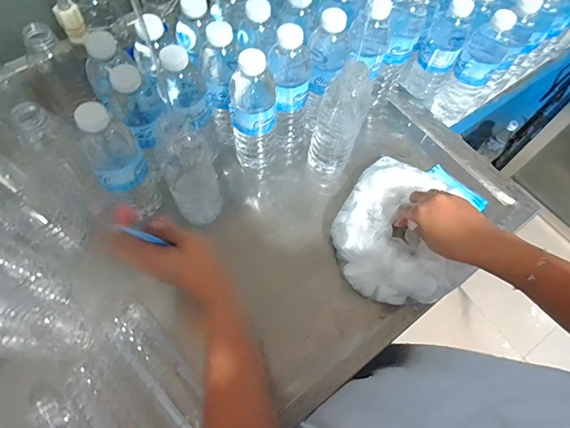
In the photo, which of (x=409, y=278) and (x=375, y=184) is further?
(x=375, y=184)

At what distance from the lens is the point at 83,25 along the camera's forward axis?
474 millimetres

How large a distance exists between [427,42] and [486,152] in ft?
3.77

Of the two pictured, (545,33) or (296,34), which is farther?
(545,33)

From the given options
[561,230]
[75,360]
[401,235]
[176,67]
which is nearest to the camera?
[176,67]

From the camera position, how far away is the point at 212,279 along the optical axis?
0.38 m

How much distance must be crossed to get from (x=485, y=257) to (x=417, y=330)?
0.97 meters

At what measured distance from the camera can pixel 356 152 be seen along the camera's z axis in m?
0.64

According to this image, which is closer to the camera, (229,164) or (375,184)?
(375,184)

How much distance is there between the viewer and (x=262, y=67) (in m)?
0.44

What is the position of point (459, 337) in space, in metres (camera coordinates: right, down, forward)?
(0.600, 0.423, 1.298)

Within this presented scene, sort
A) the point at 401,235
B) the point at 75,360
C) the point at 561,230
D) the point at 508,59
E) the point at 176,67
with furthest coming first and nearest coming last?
the point at 561,230 → the point at 508,59 → the point at 401,235 → the point at 75,360 → the point at 176,67

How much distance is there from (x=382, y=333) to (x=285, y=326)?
0.436 ft

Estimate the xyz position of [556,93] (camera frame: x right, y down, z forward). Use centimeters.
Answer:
(92.6, -41.1, 128.9)

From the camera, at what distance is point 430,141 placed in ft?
2.12

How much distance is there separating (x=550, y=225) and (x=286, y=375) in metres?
1.52

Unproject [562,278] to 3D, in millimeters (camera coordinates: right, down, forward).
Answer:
(279, 65, 380)

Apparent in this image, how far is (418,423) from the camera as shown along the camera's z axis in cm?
26.0

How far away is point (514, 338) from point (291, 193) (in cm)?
111.4

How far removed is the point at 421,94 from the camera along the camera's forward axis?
68.0 cm

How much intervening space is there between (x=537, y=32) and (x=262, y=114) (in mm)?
501

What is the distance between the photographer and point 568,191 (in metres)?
1.72

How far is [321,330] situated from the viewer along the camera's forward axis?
505mm
